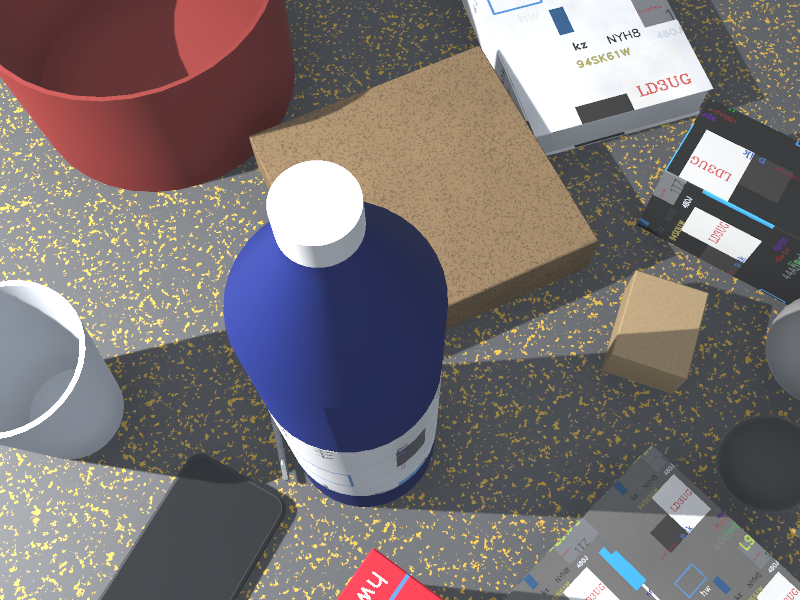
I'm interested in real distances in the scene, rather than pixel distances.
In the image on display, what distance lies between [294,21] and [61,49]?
0.18m

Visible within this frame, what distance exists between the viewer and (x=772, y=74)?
0.66m

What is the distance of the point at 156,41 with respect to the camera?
0.67 metres

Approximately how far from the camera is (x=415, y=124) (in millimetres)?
597

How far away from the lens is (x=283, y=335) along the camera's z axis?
0.31m

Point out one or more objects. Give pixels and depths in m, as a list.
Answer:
- box [655,332]: 0.547 m

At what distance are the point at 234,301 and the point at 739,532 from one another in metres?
0.34

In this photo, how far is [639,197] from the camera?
2.041ft

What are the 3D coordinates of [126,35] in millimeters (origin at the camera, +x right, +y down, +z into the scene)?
(-210, -203, 677)

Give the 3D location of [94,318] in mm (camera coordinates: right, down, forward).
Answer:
(-206, 12, 593)

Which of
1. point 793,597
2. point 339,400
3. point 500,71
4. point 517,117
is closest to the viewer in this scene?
point 339,400

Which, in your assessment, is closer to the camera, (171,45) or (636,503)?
(636,503)

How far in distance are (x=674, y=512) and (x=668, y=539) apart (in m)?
0.02

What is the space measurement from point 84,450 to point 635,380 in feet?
1.15

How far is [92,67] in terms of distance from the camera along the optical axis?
2.184 ft

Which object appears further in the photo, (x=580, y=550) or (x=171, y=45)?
(x=171, y=45)

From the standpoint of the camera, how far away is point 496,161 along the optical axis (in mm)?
585

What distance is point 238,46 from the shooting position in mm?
536
